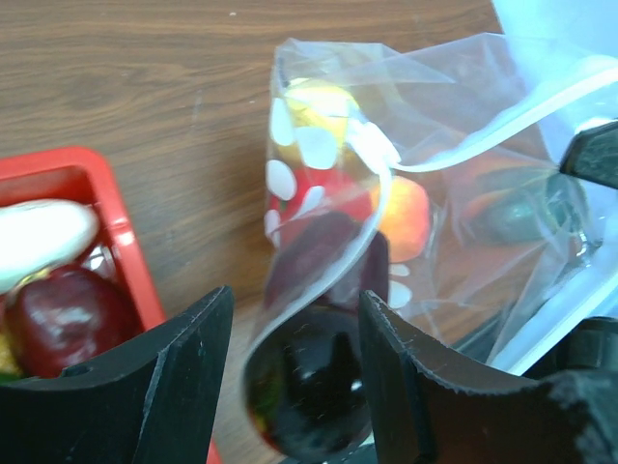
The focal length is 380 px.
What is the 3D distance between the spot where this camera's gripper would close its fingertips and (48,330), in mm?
170

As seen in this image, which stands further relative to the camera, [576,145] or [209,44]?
[209,44]

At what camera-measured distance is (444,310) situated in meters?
0.45

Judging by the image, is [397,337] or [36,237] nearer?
[397,337]

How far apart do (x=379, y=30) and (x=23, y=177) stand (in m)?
0.43

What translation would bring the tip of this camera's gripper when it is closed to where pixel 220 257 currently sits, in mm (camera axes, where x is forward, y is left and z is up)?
(200, 79, 4)

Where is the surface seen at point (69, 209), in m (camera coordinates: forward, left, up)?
(0.260, 0.172, 0.018)

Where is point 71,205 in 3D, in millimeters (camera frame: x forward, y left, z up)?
(264, 172, 21)

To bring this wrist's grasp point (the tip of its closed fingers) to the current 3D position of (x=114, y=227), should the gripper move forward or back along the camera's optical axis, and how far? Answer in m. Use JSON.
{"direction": "forward", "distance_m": 0.096}

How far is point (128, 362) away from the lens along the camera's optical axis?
0.08m

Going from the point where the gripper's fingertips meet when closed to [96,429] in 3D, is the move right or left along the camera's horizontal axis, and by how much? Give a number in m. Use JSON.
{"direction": "left", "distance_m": 0.024}

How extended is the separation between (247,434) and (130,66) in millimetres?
350

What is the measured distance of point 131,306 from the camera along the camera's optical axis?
25.9 centimetres

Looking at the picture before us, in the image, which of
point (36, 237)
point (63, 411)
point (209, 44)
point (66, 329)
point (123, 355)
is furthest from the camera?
point (209, 44)

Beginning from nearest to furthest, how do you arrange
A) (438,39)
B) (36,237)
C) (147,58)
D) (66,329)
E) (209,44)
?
1. (66,329)
2. (36,237)
3. (147,58)
4. (209,44)
5. (438,39)

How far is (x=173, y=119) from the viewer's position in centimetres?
34.9

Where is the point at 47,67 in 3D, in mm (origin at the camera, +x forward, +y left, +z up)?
(311, 224, 140)

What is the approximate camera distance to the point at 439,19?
534mm

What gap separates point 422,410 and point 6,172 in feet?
0.88

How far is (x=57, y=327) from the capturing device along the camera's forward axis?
22.2 centimetres

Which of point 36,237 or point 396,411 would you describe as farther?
point 36,237

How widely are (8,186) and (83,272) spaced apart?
0.224ft

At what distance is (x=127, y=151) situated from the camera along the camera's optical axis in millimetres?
328

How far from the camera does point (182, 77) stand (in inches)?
14.14

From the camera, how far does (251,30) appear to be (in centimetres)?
40.0

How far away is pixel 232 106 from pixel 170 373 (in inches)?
13.34

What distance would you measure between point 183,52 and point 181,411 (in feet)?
1.20
